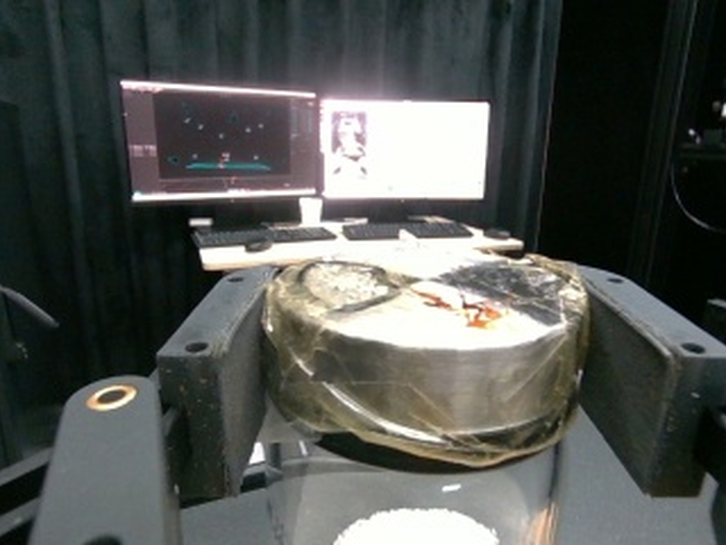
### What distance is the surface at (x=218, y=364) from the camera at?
about 0.07 m

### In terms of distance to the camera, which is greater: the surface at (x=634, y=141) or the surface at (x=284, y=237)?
the surface at (x=284, y=237)

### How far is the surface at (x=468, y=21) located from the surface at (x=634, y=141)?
about 1.15 m

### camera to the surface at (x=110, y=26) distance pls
about 1.79 m

